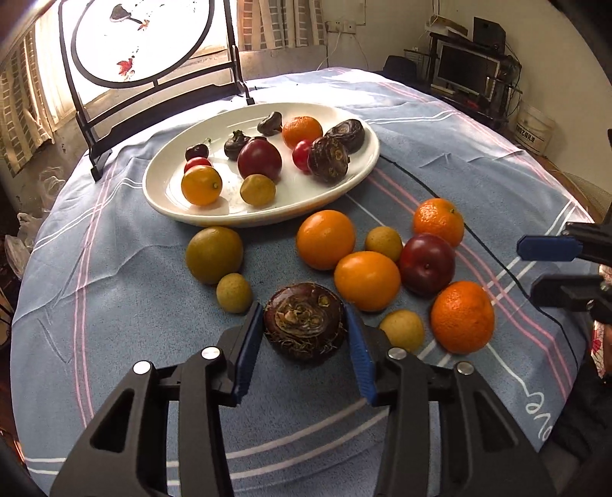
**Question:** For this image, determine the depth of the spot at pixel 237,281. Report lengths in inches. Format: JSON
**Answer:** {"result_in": 5.3}

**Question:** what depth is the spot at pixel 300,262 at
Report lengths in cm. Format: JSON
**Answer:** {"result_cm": 16.3}

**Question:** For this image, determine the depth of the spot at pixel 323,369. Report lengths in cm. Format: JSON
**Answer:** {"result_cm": 11.8}

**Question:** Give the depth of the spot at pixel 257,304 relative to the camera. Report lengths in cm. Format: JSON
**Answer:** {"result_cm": 11.5}

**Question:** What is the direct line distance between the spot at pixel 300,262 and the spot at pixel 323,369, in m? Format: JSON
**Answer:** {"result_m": 0.074}

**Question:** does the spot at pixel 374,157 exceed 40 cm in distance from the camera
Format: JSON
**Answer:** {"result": false}

